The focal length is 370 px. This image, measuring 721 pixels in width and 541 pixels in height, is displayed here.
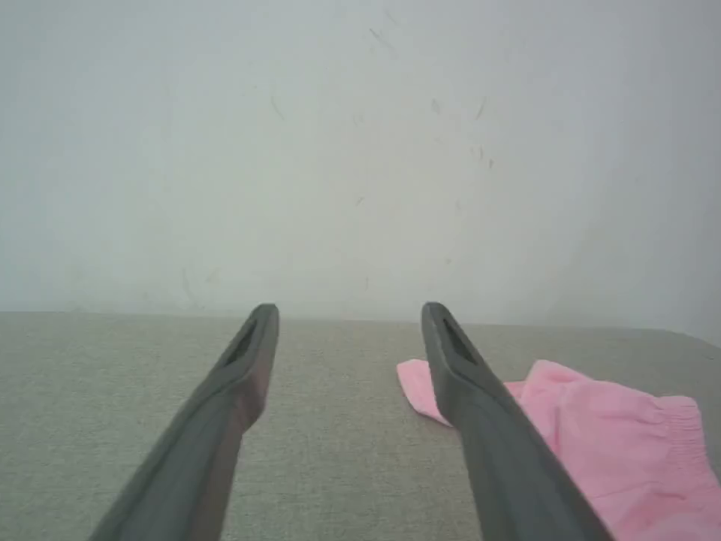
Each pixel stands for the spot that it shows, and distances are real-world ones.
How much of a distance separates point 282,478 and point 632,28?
0.665 metres

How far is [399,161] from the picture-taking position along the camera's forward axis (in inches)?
19.86

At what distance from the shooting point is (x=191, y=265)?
0.525m

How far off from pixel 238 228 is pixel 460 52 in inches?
14.56

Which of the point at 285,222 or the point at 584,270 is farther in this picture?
the point at 584,270

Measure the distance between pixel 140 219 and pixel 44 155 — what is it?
0.129 metres

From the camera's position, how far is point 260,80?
1.430 ft

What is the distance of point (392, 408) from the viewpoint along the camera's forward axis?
0.305 meters

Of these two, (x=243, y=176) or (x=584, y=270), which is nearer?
(x=243, y=176)

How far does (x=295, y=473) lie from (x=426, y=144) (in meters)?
0.421

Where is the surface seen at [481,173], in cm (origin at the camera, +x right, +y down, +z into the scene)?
(17.4, -14.1, 53.1)

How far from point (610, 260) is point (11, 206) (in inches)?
35.51

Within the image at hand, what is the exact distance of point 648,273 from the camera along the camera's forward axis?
2.185 feet

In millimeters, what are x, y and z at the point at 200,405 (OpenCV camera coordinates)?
(-30, 25, 70)

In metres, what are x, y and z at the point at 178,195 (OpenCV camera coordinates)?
(-0.238, -0.098, 0.480)

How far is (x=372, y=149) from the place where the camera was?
0.492 meters

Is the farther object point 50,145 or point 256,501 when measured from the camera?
point 50,145

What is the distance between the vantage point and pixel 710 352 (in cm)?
48.5

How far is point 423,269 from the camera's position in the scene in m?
0.585

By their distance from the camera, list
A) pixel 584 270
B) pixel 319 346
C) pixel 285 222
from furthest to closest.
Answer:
pixel 584 270
pixel 285 222
pixel 319 346

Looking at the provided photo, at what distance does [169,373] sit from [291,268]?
10.13 inches

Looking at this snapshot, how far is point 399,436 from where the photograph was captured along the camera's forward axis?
10.99 inches

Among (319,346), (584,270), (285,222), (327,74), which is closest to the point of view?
(319,346)
